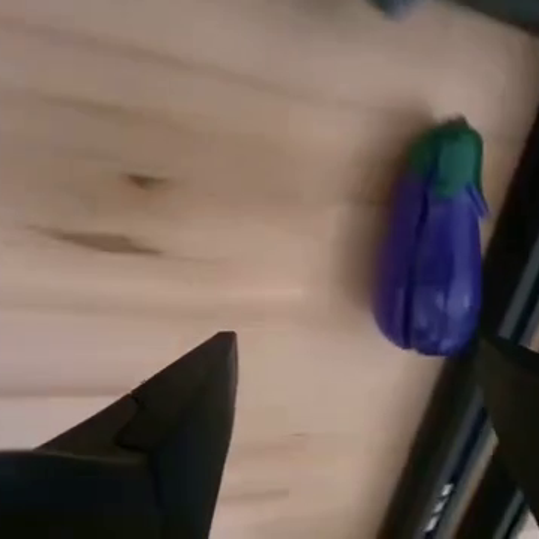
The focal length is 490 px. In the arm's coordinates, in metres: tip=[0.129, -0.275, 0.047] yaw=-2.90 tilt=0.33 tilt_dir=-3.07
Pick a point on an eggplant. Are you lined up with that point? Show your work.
Eggplant: pixel (427, 300)
Spot straight below the gripper: (277, 255)
Gap right in the image ≈ 0.042 m
Gap up in the image ≈ -0.010 m
Image right, in the arm's axes = (cos(yaw), sin(yaw)) = (cos(-2.90), sin(-2.90)) = (-0.971, -0.239)
Image up, in the arm's axes = (-sin(yaw), cos(yaw)) = (0.239, -0.971)
Move = gap right × image right + gap up × image up = 0.042 × (-0.971, -0.239) + (-0.010) × (0.239, -0.971) = (-0.043, 0.000) m
New position = tip + move = (0.129, -0.275) + (-0.043, 0.000) = (0.086, -0.275) m
Distance to move = √((-0.043)² + 0.000²) = 0.043 m
Lined up (within 0.02 m)? 0.043 ≥ 0.02, so no
